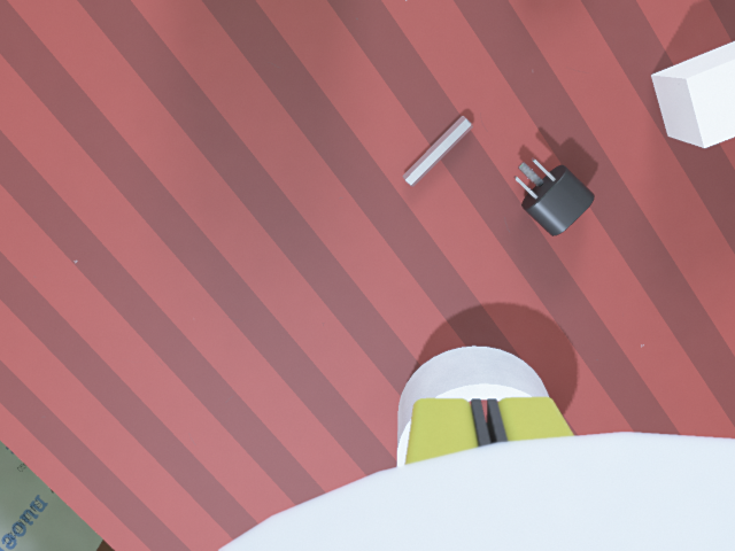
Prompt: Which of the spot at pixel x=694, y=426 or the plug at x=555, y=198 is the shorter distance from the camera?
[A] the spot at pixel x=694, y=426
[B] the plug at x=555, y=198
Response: [B]

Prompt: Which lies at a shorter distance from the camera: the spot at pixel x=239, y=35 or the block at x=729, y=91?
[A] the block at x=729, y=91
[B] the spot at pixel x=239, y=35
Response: [A]

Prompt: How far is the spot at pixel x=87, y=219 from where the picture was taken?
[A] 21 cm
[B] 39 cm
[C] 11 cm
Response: [B]

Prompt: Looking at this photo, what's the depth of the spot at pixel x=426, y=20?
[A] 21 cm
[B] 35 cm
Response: [B]

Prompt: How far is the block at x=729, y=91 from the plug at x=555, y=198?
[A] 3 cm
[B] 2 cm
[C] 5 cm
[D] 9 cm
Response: [D]

